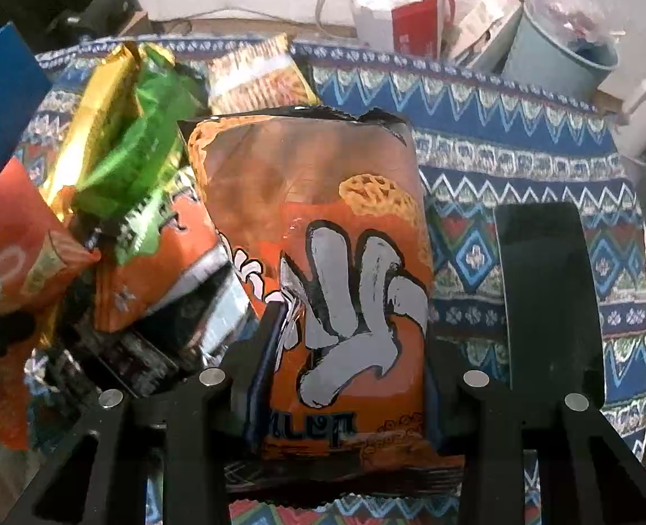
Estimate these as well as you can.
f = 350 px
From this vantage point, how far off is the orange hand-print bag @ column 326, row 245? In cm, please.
Around 9.5cm.
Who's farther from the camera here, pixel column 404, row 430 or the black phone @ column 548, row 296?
The black phone @ column 548, row 296.
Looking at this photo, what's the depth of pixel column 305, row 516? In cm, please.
Around 15.9cm.
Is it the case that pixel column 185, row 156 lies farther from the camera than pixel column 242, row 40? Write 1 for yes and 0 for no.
0
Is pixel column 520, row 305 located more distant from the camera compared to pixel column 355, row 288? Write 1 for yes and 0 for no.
1
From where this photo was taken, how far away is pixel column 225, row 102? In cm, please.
Around 23.0cm.
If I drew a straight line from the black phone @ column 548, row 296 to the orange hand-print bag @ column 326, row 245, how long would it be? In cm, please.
Around 18.7cm.
